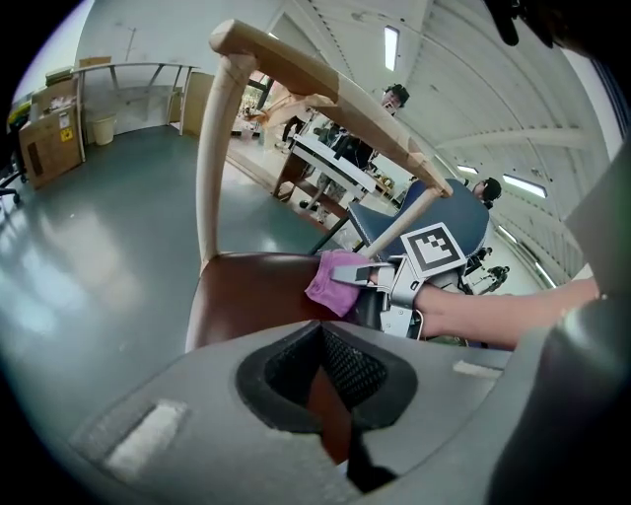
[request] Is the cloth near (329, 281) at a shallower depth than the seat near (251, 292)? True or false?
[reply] False.
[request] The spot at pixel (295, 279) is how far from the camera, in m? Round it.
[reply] 0.25 metres from the camera.
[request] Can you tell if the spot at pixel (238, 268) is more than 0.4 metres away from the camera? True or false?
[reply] False.
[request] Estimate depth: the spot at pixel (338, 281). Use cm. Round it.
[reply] That's 23 centimetres.
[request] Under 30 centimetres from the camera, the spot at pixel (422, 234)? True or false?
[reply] True.
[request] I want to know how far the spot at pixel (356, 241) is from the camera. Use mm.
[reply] About 1308 millimetres.
